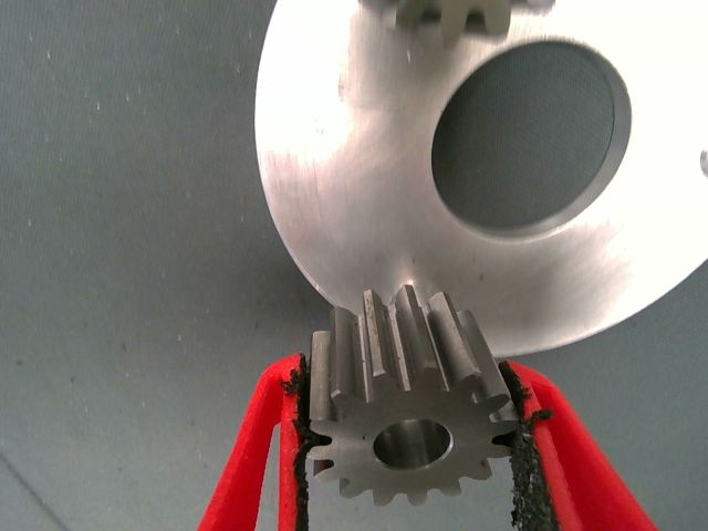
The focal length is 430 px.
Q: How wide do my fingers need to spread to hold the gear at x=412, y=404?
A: 3.6 centimeters
